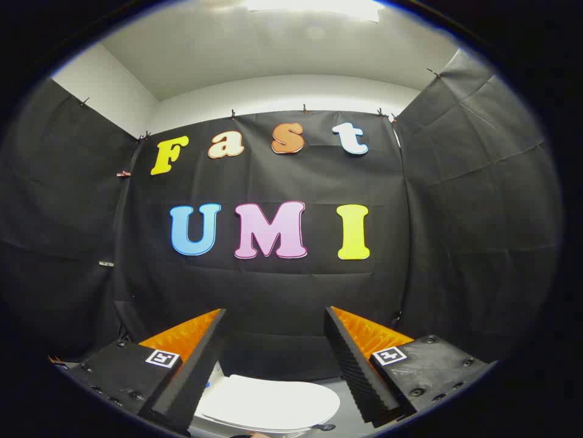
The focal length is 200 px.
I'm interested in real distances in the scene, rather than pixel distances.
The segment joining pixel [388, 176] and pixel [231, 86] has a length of 1.82 m.
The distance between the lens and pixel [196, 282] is 0.89 m.
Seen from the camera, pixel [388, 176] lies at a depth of 1.01 m.
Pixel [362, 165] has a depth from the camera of 1.04 m.
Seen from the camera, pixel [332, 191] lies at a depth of 1.00 m.
